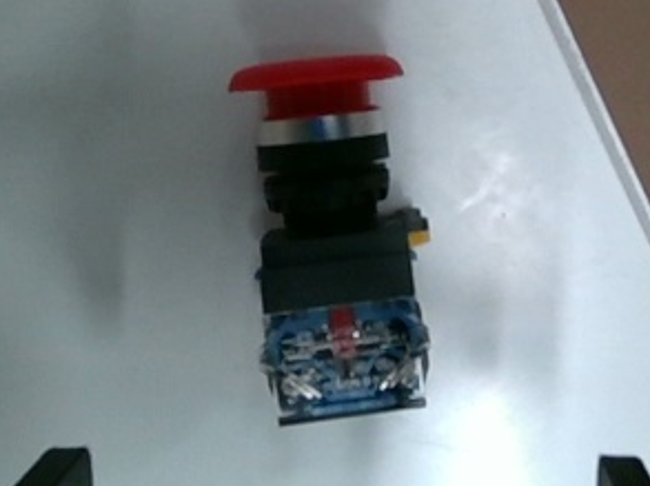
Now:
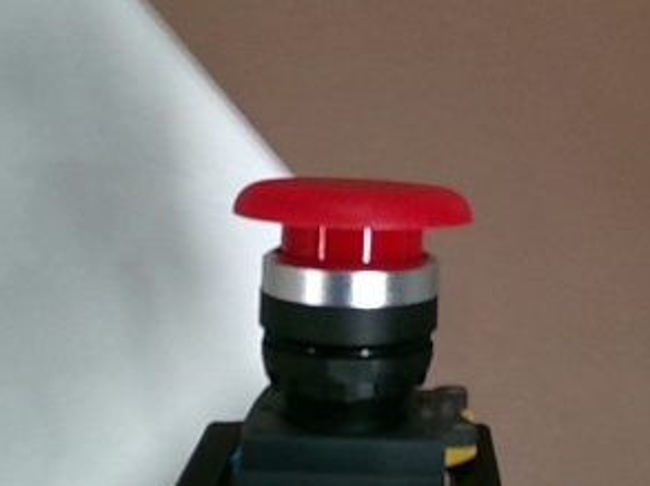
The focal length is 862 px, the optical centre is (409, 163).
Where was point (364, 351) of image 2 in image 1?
moved
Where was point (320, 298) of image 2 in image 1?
moved
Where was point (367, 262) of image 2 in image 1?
moved
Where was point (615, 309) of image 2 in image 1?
out of view
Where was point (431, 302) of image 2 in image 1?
moved
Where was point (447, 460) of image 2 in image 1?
on the gripper
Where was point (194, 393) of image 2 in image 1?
out of view
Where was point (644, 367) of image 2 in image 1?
out of view
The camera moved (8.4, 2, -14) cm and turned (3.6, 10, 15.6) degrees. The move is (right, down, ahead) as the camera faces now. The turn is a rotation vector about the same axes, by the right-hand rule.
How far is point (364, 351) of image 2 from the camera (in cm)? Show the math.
Match in image 1: it moved, so can't triangulate
Depth by eye ≈ 13.4 cm
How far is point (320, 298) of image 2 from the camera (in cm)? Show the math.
Match in image 1: it moved, so can't triangulate
Depth by eye ≈ 13.2 cm
